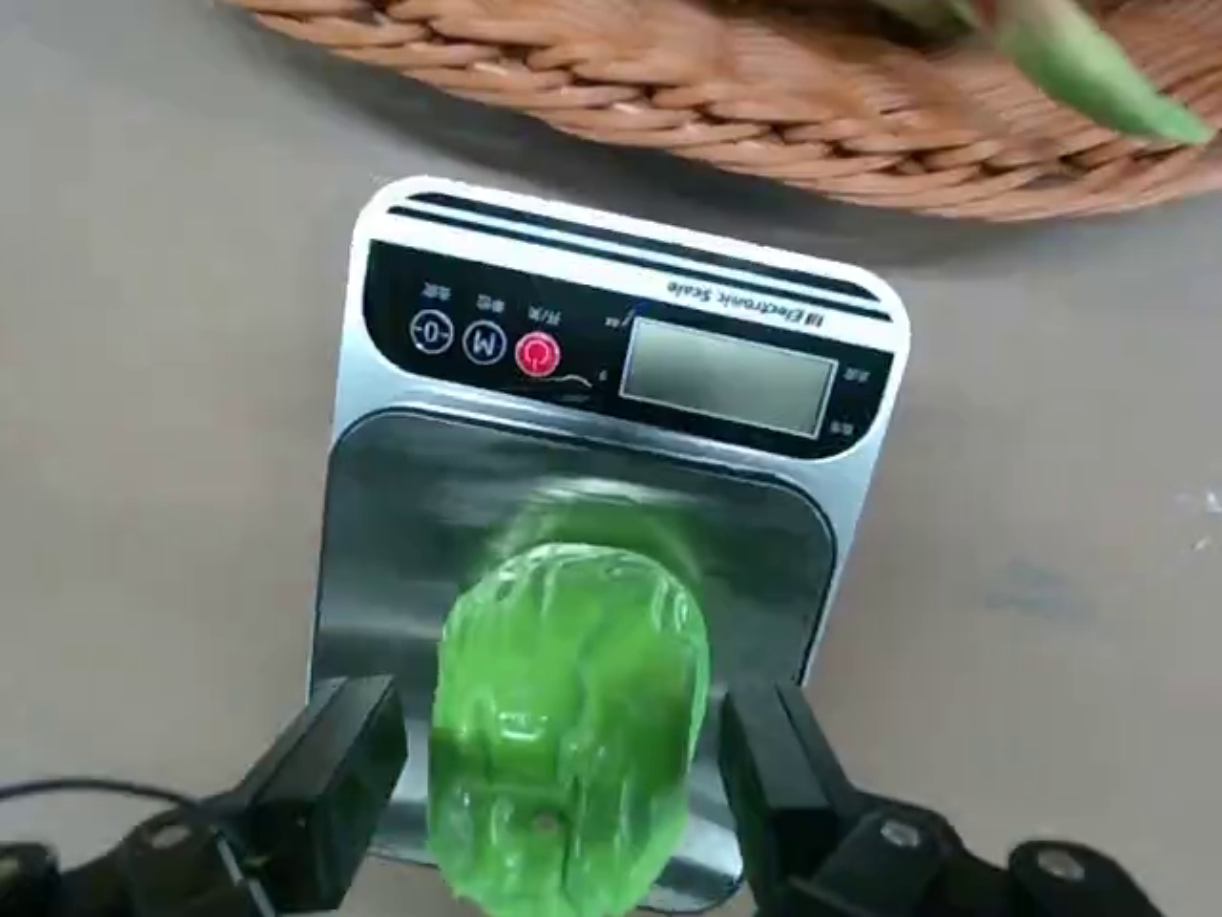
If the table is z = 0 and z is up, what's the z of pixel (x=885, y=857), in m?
0.141 m
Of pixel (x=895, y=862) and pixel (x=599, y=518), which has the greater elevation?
Pixel (x=895, y=862)
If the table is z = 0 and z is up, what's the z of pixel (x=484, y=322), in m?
0.018 m
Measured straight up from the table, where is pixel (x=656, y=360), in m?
0.018 m
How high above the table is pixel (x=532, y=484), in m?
0.022 m
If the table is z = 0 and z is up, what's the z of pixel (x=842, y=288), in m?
0.018 m
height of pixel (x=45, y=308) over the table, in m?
0.000 m
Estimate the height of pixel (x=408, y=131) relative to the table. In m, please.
0.000 m
